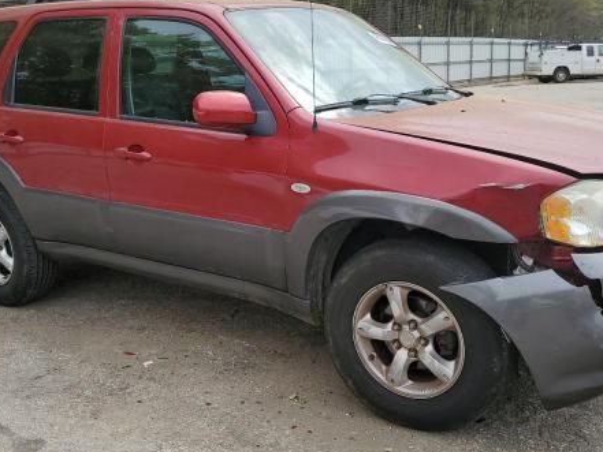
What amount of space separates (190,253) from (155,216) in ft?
0.88

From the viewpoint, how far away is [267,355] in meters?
3.83

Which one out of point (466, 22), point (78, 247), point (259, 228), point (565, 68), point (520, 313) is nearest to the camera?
point (520, 313)

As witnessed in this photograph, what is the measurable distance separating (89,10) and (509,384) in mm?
2907

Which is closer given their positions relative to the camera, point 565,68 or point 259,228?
point 259,228

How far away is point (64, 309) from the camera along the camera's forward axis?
4.62 meters

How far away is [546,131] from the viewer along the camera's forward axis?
310 cm

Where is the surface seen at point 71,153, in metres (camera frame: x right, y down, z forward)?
(-1.23, -0.39, 4.01)

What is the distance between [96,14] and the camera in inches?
158

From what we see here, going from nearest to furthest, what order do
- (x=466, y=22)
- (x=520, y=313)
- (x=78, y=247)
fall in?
1. (x=520, y=313)
2. (x=78, y=247)
3. (x=466, y=22)

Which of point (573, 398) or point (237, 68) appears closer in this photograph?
point (573, 398)

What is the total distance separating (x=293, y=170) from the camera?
3185 mm

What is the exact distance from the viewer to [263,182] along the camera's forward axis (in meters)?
3.29

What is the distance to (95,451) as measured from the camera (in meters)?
2.97

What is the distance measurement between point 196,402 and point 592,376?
1687mm

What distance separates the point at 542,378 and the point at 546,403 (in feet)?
0.40

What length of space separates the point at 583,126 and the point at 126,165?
2188mm

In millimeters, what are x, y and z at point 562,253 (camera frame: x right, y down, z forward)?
(918, 96, 2613)

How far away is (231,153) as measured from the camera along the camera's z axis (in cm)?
336

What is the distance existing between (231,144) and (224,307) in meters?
1.43

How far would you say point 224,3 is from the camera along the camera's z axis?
373cm

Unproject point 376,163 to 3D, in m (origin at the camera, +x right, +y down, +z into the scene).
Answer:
(0.30, -0.25, 2.95)

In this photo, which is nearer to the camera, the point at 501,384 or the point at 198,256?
the point at 501,384
